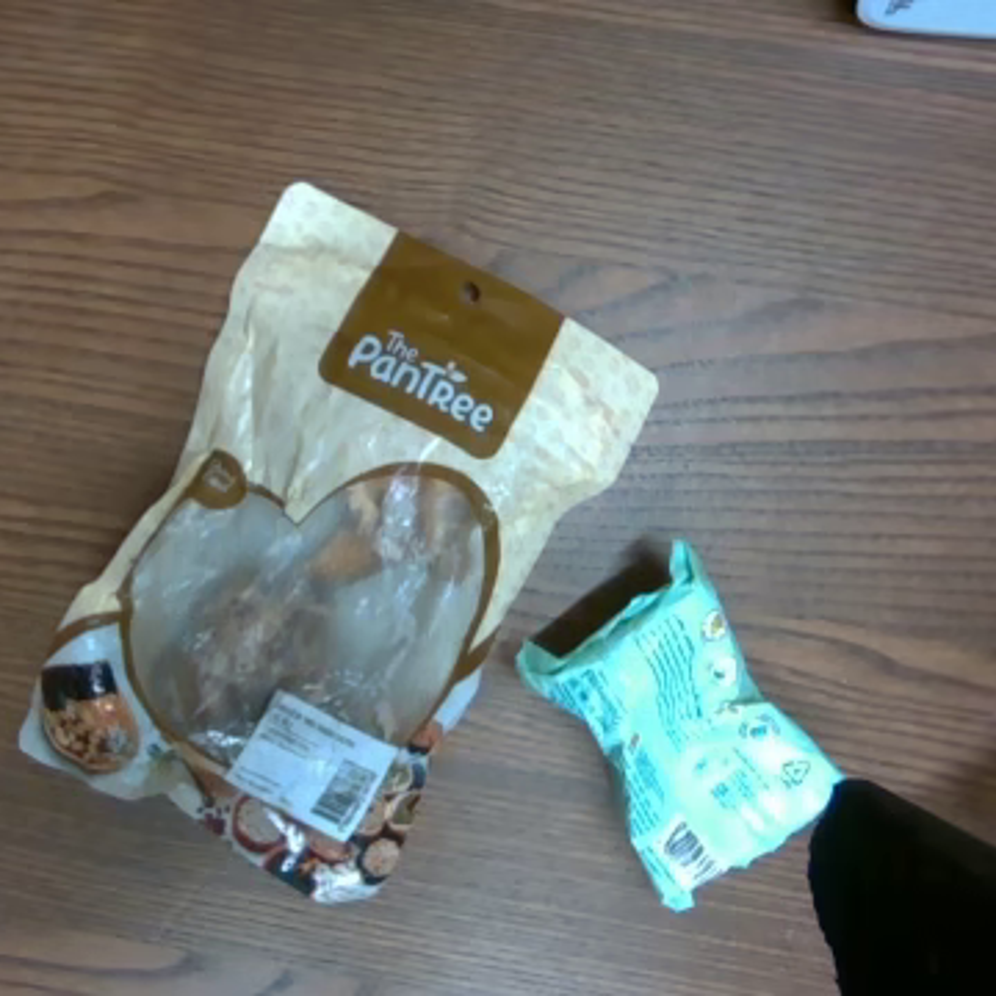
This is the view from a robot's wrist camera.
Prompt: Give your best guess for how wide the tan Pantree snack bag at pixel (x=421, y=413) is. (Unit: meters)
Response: 0.129 meters

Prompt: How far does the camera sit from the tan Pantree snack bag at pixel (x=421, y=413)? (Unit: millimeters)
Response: 305 millimeters

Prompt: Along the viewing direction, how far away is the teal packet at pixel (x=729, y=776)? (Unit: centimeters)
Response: 31.1 centimeters

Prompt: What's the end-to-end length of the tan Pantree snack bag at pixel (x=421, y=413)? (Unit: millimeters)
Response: 216 millimeters

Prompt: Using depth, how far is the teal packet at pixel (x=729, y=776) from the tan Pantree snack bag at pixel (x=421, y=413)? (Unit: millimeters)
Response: 165 millimeters

